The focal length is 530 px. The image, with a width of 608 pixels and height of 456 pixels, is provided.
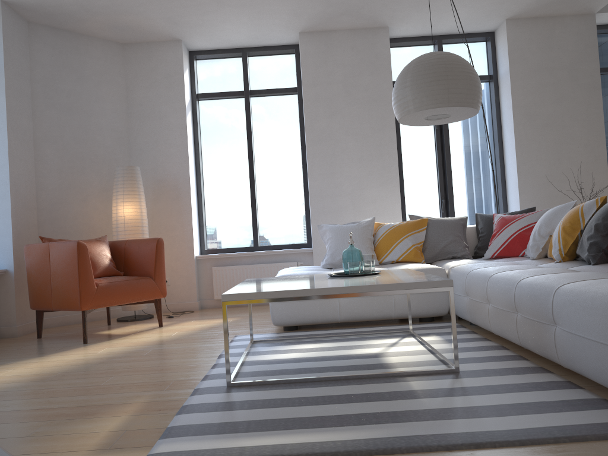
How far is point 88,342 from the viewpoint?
409 cm

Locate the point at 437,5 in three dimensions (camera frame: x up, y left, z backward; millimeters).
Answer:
(2275, -1364, -5386)

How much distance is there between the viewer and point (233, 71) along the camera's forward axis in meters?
6.31

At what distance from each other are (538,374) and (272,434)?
1262mm

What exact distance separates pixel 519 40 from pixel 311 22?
2.33 meters

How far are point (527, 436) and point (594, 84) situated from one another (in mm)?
5362

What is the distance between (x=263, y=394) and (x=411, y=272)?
1.24 metres

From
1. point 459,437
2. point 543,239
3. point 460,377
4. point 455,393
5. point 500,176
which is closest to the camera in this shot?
point 459,437

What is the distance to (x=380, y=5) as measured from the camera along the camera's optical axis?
530 centimetres

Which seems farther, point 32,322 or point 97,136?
point 97,136

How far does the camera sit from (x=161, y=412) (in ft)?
7.14

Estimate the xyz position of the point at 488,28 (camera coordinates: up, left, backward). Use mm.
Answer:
(2304, -2133, -6072)

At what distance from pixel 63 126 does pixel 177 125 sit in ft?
3.78

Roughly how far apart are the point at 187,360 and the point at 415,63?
7.81 feet

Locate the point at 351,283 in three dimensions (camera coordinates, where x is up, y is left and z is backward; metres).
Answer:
(-0.28, -0.24, -2.62)

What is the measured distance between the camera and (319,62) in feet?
19.1

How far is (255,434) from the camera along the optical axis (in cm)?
181

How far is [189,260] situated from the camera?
5777mm

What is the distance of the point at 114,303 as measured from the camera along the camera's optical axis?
423 centimetres

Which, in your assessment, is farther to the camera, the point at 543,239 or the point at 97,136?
the point at 97,136

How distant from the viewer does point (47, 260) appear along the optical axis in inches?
167

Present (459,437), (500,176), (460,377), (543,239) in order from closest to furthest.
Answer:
(459,437) → (460,377) → (543,239) → (500,176)

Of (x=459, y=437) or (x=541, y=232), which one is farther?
(x=541, y=232)
